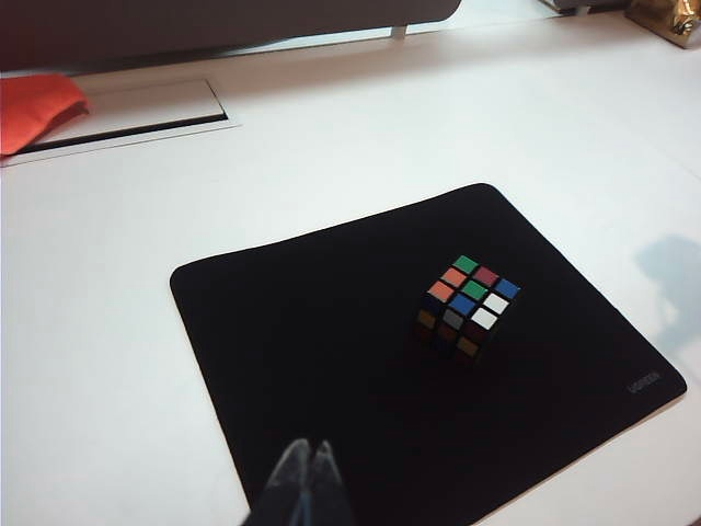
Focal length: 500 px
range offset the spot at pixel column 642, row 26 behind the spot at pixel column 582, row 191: 36 centimetres
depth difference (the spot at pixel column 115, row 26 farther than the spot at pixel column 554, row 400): 19 centimetres
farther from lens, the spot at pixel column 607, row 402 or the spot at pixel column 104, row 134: The spot at pixel column 104, row 134
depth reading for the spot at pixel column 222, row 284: 44 centimetres
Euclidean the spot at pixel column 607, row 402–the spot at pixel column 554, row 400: 4 centimetres
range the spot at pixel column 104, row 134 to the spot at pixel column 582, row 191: 55 centimetres
